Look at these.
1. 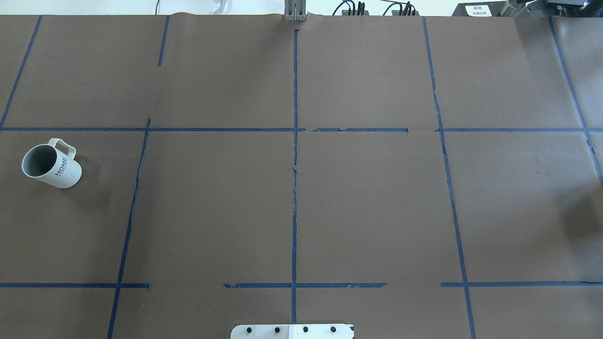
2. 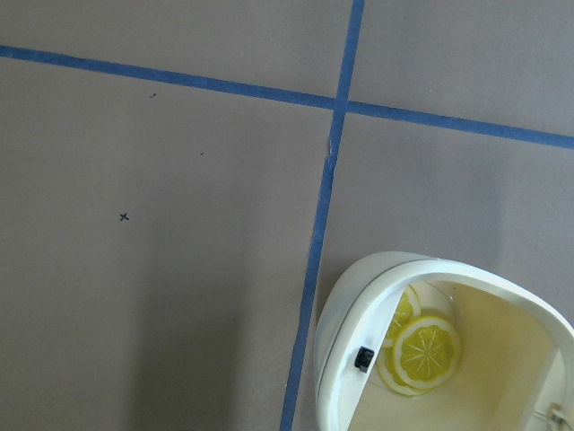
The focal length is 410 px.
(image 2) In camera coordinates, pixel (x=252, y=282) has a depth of 0.354 m.
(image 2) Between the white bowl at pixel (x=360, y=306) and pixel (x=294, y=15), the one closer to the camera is the white bowl at pixel (x=360, y=306).
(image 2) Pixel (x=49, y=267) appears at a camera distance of 0.356 m.
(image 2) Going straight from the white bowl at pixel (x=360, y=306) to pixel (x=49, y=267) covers 0.279 m.
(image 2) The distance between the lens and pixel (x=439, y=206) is 0.353 m.
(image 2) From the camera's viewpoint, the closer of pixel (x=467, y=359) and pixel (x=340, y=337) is pixel (x=340, y=337).
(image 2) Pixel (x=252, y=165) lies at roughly 0.354 m from the camera.
